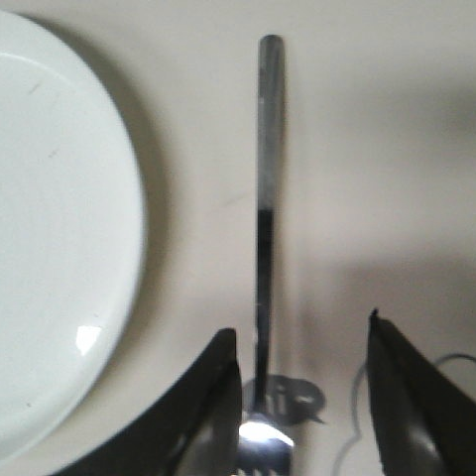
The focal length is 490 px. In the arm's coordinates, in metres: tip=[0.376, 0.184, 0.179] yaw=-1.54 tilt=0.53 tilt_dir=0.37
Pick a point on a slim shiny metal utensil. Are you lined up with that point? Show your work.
Slim shiny metal utensil: at (264, 451)
Going straight down, the gripper lands at: (339, 337)
Offset right in the image ~ -0.027 m
Offset up in the image ~ -0.038 m
Image right, in the arm's axes = (cos(yaw), sin(yaw)) = (cos(-1.54), sin(-1.54)) = (0.031, -1.000)
Image up, in the arm's axes = (-sin(yaw), cos(yaw)) = (1.000, 0.031)
Move = offset right * image right + offset up * image up = -0.027 * (0.031, -1.000) + (-0.038) * (1.000, 0.031) = (-0.039, 0.026) m
Goal = tip + move = (0.376, 0.184) + (-0.039, 0.026) = (0.337, 0.210) m
Length of the move = sqrt((-0.039)**2 + 0.026**2) = 0.047 m
Lined up (within 0.02 m)? 0.047 >= 0.02, so no
